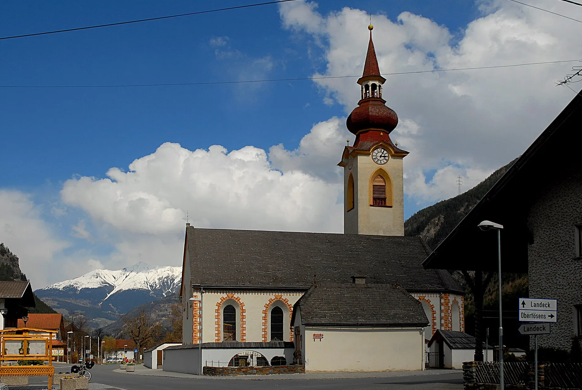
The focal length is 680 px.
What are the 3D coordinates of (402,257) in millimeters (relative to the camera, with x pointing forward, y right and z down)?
(52547, 8522, 4805)

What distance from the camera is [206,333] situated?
45812 mm

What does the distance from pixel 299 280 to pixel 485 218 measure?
25666 mm

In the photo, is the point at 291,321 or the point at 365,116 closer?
the point at 291,321

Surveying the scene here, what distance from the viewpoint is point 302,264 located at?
164 ft

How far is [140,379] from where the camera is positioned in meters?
36.8

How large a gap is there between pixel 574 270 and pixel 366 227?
35391 millimetres

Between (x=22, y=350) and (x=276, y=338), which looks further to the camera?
(x=276, y=338)

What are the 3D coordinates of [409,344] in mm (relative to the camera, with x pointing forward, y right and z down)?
(41729, 7192, 9047)

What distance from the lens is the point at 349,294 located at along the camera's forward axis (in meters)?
42.7

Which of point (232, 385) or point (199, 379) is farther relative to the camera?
point (199, 379)

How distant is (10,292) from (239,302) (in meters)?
27.7

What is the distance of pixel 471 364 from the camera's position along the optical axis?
23.0 m

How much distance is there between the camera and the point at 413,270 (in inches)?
2020

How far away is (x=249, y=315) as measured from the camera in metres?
46.6

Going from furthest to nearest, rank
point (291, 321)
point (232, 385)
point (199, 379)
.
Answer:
point (291, 321) → point (199, 379) → point (232, 385)

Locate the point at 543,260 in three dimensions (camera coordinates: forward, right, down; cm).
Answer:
(2220, 813, 211)

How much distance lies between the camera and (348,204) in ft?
195

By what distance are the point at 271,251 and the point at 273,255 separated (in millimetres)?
509

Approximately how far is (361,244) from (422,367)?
535 inches

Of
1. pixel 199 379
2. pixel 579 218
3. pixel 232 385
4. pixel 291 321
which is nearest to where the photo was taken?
pixel 579 218

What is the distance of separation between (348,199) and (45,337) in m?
33.9

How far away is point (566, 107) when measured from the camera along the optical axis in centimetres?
1949
